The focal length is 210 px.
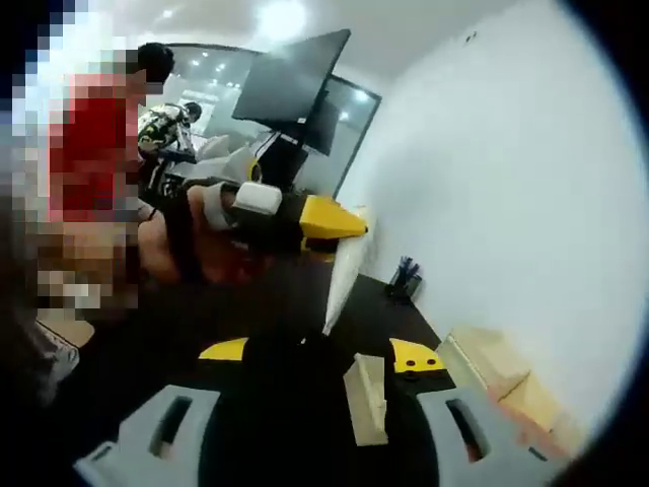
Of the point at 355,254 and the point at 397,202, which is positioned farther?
the point at 397,202

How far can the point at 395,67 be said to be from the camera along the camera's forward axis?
153.6 centimetres

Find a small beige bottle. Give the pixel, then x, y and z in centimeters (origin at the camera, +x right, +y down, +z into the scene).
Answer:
(367, 398), at (5.4, 18.5, 20.3)

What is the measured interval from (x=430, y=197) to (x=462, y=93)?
585 millimetres

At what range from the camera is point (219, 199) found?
5.76 inches

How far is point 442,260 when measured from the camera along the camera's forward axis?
62.1 centimetres

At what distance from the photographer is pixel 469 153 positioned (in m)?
0.61

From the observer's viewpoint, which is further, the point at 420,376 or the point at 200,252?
the point at 200,252

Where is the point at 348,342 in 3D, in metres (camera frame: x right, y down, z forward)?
(0.049, 0.187, 0.371)

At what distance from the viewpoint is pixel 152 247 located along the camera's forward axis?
0.476 feet

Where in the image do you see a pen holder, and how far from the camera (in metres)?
[406,276], 0.661 metres

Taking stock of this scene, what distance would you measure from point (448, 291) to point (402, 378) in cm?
59.5

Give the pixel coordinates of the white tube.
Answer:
(345, 268)

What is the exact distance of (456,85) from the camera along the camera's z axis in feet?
2.38

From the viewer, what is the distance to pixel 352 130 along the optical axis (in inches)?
89.69

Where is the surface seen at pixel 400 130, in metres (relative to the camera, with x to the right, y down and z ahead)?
(0.561, -0.808, 1.325)

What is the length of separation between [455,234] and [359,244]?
59.7 centimetres

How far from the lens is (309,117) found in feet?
1.64

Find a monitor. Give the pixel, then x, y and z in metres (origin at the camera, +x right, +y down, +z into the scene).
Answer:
[294,86], at (-0.085, -0.482, 0.534)

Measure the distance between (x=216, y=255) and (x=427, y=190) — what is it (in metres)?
0.88

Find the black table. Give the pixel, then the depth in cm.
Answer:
[254,304], 36.1 cm

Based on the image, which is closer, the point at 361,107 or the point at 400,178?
the point at 400,178
